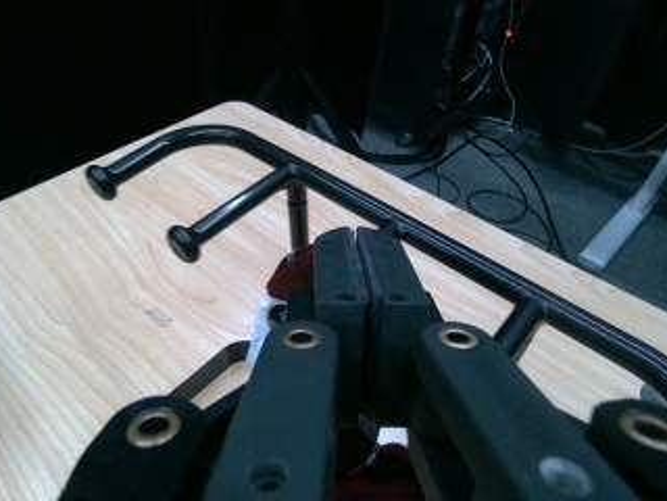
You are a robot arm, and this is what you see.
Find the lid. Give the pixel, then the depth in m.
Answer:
This photo doesn't show any lid.
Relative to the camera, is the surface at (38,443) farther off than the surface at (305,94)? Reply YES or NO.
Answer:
NO.
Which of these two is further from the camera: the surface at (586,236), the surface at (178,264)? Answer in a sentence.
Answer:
The farther one is the surface at (586,236).
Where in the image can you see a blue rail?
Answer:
I can't find the blue rail in this picture.
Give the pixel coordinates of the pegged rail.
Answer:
(457,259)
